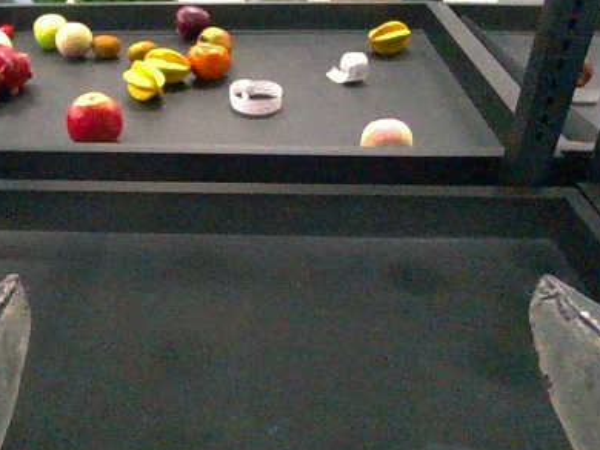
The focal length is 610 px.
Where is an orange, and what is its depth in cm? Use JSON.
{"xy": [210, 60], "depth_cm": 122.9}
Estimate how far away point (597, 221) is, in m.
0.730
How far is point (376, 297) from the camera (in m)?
0.718
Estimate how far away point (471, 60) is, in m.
1.158
